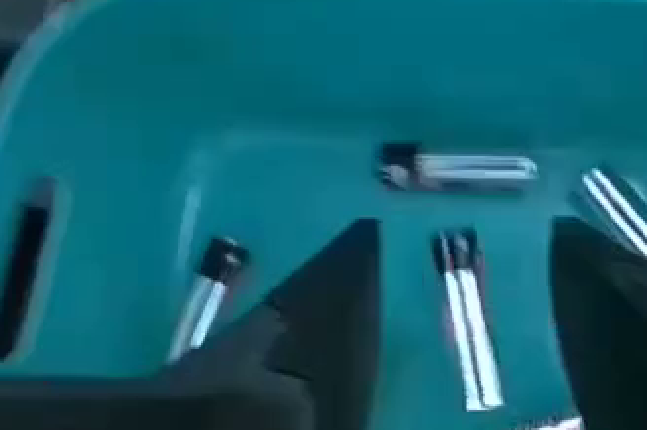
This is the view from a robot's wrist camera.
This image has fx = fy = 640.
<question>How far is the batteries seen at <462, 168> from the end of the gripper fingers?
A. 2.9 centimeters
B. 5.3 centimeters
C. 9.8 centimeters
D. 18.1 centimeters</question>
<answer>C</answer>
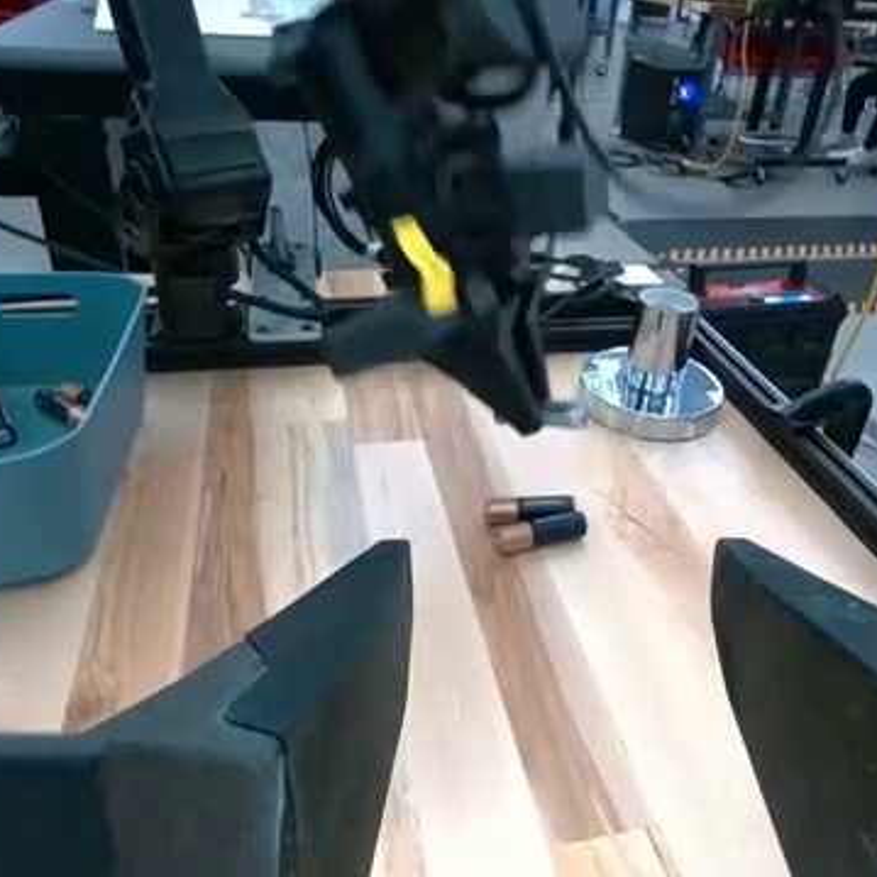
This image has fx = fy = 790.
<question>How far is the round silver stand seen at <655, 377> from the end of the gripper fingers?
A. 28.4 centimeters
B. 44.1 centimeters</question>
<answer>B</answer>
